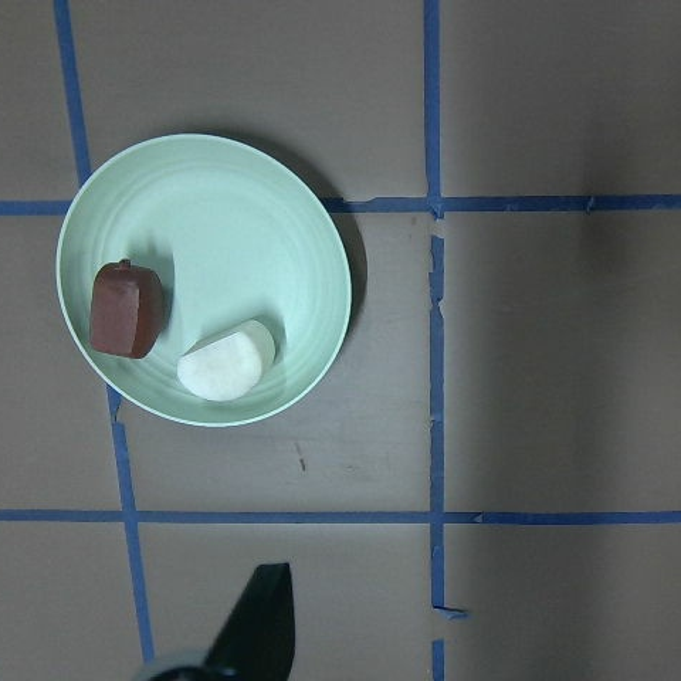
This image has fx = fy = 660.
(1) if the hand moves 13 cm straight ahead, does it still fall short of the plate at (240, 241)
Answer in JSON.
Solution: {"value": true}
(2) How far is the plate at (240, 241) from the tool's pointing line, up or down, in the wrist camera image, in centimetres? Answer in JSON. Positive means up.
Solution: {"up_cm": 9.3}
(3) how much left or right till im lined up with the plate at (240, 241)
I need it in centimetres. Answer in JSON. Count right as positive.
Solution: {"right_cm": -15.1}
